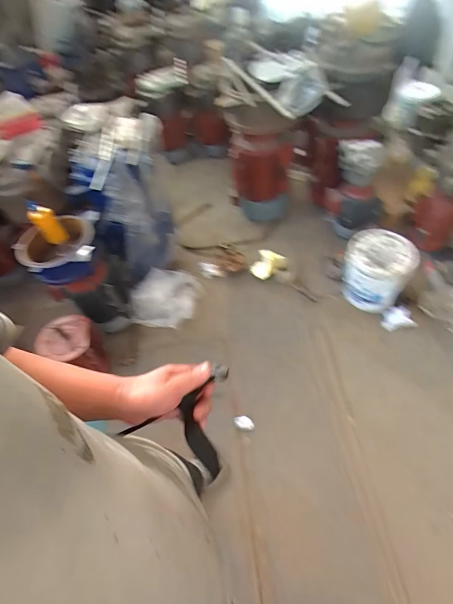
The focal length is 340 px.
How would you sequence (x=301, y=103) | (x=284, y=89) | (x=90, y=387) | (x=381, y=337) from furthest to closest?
(x=284, y=89) > (x=301, y=103) > (x=381, y=337) > (x=90, y=387)

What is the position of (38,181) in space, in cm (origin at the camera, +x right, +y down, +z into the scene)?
(-92.2, -59.3, 165.7)

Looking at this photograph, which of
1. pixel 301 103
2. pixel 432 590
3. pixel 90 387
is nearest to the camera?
pixel 90 387

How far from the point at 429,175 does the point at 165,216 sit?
1.464 m

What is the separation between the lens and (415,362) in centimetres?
157.8

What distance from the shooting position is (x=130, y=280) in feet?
6.853

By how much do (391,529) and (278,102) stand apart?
2.440 meters

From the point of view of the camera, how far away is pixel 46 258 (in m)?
1.450

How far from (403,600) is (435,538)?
0.243 meters

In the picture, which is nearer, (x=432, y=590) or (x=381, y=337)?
(x=432, y=590)

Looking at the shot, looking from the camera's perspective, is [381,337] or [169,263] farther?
[169,263]

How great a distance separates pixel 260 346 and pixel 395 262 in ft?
2.455

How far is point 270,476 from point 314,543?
0.894ft

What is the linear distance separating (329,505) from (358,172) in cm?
168.2

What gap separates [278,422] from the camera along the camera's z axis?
151.0 cm

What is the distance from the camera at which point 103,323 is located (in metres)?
1.785

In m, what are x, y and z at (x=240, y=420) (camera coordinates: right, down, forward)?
(0.059, 0.514, 1.463)

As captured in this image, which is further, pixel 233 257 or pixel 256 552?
pixel 233 257

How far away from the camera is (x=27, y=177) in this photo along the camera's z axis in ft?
5.422

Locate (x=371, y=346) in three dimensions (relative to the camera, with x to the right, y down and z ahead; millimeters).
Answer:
(718, 221, 1670)

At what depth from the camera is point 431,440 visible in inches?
54.67

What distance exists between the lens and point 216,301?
6.338ft

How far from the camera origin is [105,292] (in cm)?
170.5
